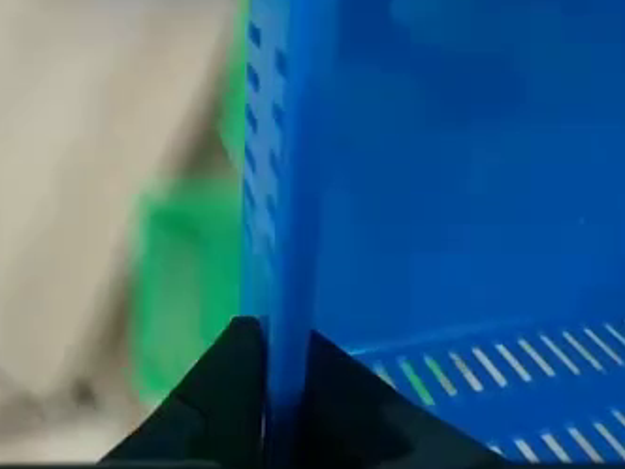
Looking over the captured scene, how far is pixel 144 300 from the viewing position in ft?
1.089

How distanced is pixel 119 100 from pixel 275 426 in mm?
319

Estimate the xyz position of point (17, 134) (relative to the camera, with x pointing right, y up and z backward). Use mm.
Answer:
(-192, 66, -372)

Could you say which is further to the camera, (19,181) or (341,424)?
(19,181)

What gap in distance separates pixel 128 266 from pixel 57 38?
6.50 inches

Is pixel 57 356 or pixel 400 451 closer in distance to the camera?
pixel 400 451

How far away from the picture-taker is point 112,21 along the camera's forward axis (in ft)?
1.228

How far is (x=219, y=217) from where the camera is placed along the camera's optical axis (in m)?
0.345

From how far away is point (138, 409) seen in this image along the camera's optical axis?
35.2 cm

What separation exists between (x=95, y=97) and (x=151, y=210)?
88 mm

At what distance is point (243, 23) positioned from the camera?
0.356 metres

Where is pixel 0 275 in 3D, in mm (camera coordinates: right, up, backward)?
(-192, -26, -350)

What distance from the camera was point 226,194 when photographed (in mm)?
351

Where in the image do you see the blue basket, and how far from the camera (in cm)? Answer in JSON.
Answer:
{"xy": [283, 345], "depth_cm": 8.0}

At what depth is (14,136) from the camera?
0.372 meters

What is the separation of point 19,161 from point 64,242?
0.068 metres

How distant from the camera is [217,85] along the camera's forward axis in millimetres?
354
